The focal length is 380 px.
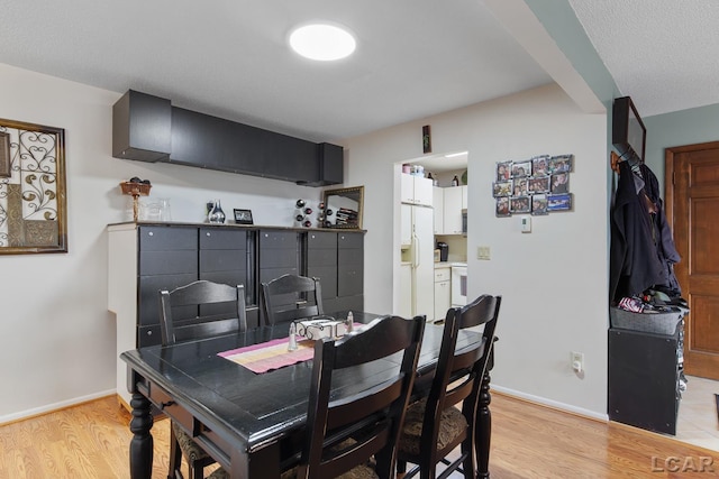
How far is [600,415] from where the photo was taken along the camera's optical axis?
2.55 meters

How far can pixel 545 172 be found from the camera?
279cm

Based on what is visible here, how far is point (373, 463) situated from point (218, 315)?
185cm

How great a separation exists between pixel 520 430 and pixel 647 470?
65cm

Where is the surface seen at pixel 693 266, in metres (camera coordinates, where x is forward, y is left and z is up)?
(3.34, -2.94, -0.24)

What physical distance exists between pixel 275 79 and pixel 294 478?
2464 millimetres

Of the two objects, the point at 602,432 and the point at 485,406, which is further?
the point at 602,432

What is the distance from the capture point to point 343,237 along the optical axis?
3883mm

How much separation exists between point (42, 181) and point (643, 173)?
4500 mm

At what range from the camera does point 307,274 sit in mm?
3561

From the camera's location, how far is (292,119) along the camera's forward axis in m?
3.55

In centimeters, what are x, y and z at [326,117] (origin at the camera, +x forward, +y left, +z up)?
(350, 31, 113)

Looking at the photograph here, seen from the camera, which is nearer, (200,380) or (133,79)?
(200,380)

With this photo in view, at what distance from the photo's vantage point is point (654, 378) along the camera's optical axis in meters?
2.36

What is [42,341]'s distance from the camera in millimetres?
2686

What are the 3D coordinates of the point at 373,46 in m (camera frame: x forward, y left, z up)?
(2.26, -0.08, 1.15)

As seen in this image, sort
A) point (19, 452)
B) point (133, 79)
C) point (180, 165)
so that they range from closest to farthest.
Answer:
point (19, 452), point (133, 79), point (180, 165)

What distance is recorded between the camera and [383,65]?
2.51m

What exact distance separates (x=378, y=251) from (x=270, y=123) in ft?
5.49

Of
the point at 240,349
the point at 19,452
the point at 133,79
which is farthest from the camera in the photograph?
the point at 133,79

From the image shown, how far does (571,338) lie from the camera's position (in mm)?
2695

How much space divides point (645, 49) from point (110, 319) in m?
4.16

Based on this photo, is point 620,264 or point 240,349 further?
point 620,264
